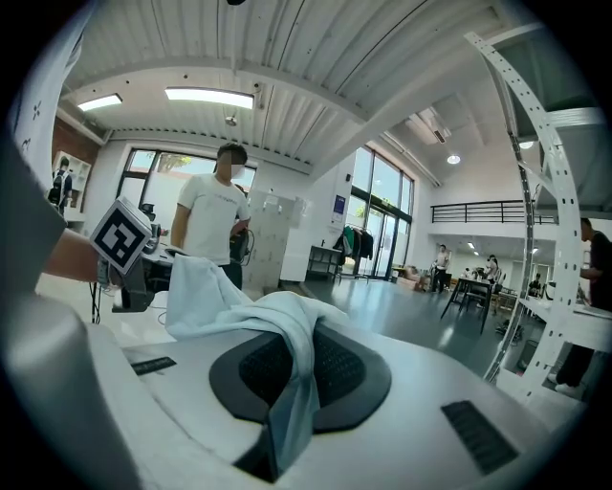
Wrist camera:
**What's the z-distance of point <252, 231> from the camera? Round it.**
2.5 m

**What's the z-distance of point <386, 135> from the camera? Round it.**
3.8 m

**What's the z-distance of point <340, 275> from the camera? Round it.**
3.8 m

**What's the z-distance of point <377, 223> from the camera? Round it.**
4.5 m

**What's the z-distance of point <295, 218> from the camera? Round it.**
2.8 m

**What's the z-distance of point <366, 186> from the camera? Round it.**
4.2 m

